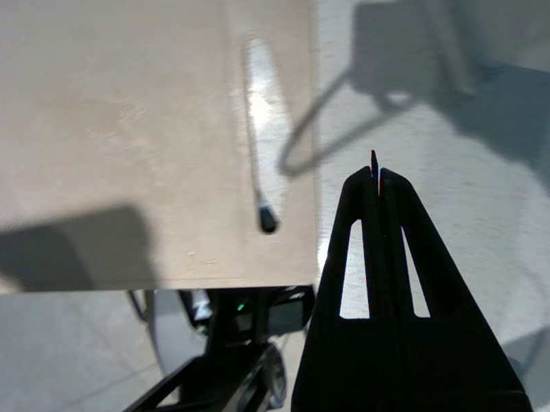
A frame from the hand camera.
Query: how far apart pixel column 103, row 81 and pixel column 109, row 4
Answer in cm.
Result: About 5.7 centimeters
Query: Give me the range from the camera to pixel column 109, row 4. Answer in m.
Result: About 0.338 meters
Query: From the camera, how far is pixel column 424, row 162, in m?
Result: About 0.345 meters
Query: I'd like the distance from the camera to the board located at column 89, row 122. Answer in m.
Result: About 0.373 meters
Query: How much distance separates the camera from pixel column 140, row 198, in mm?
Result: About 393 millimeters
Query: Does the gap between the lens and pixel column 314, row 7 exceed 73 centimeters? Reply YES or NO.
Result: NO
